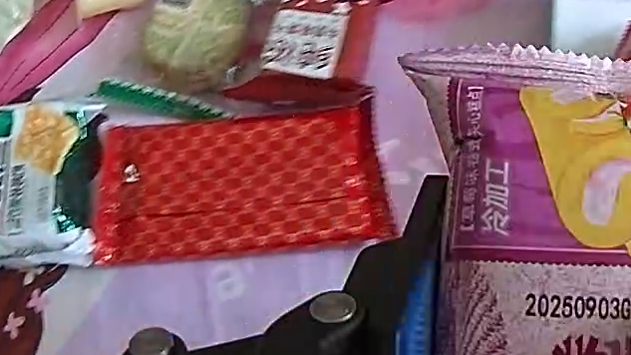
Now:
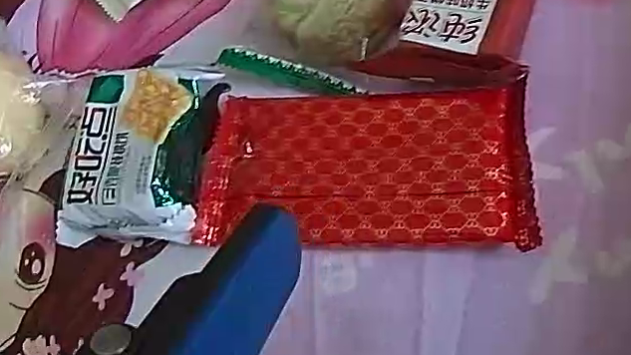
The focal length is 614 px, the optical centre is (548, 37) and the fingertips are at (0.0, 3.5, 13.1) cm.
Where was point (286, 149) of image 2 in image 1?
[168, 171]
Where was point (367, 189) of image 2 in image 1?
[245, 203]
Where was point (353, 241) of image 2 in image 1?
[238, 250]
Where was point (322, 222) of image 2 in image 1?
[209, 235]
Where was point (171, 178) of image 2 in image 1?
[68, 205]
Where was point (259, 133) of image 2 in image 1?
[142, 158]
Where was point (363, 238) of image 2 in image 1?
[246, 246]
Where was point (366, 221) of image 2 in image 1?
[248, 231]
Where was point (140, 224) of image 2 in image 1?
[44, 251]
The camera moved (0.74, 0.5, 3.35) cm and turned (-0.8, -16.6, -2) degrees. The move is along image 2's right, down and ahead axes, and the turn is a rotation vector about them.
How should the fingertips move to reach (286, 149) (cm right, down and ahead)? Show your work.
In image 1: (168, 171)
Lens distortion: too large to triangulate
Depth ≈ 19.6 cm
Right of the camera ≈ -9.0 cm
Down from the camera ≈ 3.8 cm
From the fingertips = (right, down, depth) − fingertips = (-9.0, 3.8, 19.6) − (0.0, 3.5, 13.1) = (-9.0, 0.3, 6.5) cm
Would closing now pinch that exact spot? no
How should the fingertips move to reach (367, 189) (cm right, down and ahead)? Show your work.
In image 1: (245, 203)
Lens distortion: too large to triangulate
Depth ≈ 18.5 cm
Right of the camera ≈ -5.8 cm
Down from the camera ≈ 4.8 cm
From the fingertips = (right, down, depth) − fingertips = (-5.8, 4.8, 18.5) − (0.0, 3.5, 13.1) = (-5.8, 1.3, 5.4) cm
Would closing now pinch that exact spot? no
